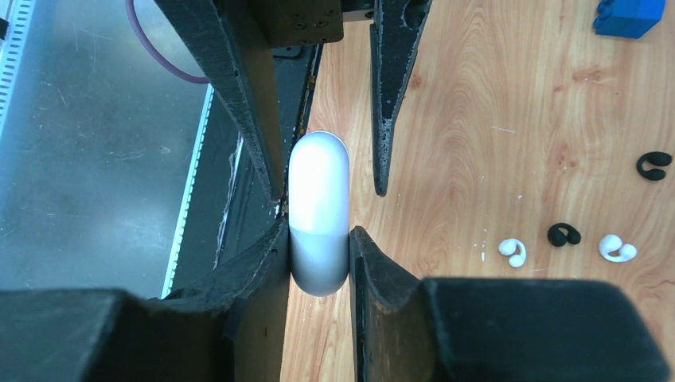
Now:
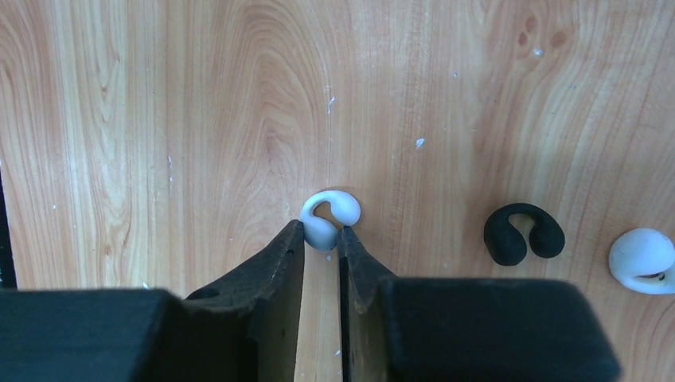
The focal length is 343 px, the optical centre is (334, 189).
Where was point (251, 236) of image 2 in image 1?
[436, 233]
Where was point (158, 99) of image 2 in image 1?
[398, 168]
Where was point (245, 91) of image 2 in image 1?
[443, 169]
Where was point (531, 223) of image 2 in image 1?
[567, 231]
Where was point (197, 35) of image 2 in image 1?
[423, 145]
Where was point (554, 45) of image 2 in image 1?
[571, 166]
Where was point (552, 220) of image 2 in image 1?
[575, 230]
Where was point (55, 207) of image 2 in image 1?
hidden
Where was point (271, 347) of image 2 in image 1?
on the gripper
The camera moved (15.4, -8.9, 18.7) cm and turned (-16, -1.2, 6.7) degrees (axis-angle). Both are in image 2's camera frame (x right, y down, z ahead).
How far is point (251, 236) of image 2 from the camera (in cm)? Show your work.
In image 1: (436, 233)
Lens distortion: small
With the camera's turn undone = (436, 233) rotated by (16, 1.2, -6.7) degrees = (444, 124)
Disparity in x = 444 − 251 = 193 px
Pixels from centre = 444 − 334 = 110 px
Depth = (focal length × move right − pixels from centre × move ahead) / disparity = (343 × 15.4 − 110 × 18.7) / 193 = (5282.2 − 2057) / 193 = 3225.2 / 193 = 16.7 cm
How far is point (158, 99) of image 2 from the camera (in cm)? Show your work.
In image 1: (398, 168)
Lens distortion: small
With the camera's turn undone = (398, 168) rotated by (16, 1.2, -6.7) degrees = (401, 59)
Disparity in x = 401 − 158 = 243 px
Pixels from centre = 401 − 334 = 67 px
Depth = (focal length × move right − pixels from centre × move ahead) / disparity = (343 × 15.4 − 67 × 18.7) / 243 = (5282.2 − 1252.9) / 243 = 4029.3 / 243 = 16.6 cm
